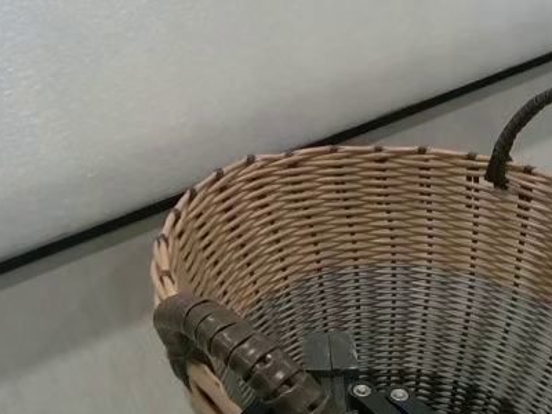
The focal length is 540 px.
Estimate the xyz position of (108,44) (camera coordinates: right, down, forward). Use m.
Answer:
(-0.140, -0.136, 0.452)

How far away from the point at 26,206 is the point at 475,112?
523mm

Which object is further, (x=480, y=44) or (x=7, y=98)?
(x=480, y=44)

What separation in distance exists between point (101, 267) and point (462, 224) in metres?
0.341

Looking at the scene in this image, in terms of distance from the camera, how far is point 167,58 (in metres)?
0.476

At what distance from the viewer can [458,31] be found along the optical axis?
59.8 centimetres

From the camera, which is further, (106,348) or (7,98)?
(106,348)

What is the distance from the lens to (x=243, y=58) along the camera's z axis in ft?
1.657

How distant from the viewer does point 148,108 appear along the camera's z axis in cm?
48.4

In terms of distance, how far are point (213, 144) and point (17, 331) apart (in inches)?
10.09

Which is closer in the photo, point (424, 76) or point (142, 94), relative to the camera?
point (142, 94)

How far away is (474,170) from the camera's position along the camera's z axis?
0.406 m

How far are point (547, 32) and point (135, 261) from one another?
563mm

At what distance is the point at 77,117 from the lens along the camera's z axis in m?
0.462

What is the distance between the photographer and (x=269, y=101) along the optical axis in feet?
1.740

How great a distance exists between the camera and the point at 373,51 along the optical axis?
560 mm

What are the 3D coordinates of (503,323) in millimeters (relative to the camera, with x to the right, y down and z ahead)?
(180, 92, 425)

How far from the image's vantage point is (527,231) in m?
0.395

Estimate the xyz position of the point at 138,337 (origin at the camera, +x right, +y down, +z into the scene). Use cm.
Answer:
(-14.3, 13.6, 57.8)

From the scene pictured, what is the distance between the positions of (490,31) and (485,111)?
0.106 metres

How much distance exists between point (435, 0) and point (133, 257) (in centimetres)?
41.8
